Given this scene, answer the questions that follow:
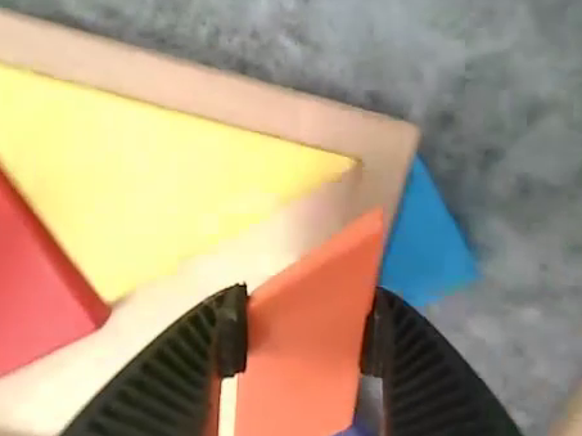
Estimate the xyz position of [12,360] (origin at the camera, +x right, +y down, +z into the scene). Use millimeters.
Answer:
(-69, 35, 149)

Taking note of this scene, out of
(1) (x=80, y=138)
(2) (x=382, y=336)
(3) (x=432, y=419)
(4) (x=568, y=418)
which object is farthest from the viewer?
(4) (x=568, y=418)

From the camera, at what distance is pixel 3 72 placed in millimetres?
128

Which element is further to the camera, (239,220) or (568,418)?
(568,418)

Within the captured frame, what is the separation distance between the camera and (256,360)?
0.406 feet

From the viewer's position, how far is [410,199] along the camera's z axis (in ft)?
0.436

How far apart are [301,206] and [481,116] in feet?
0.152

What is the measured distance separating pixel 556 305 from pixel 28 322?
5.17 inches

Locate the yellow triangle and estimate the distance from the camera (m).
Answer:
(130,175), 0.134 m

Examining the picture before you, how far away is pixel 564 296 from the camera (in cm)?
14.6

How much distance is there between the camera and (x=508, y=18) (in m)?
0.125

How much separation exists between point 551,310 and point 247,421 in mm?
81

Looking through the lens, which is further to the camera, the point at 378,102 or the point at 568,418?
the point at 568,418

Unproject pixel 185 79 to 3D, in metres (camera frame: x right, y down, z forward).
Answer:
(-0.023, -0.030, 0.126)

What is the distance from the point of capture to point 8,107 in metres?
0.130

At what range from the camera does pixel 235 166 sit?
0.131 metres

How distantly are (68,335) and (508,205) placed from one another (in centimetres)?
11.1

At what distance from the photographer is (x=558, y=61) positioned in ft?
0.419
